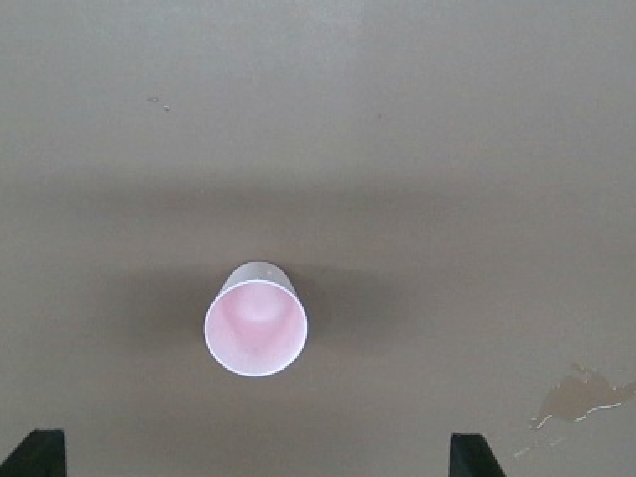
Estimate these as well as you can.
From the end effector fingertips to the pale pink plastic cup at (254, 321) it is 38.7 centimetres.
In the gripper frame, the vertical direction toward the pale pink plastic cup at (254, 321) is down.
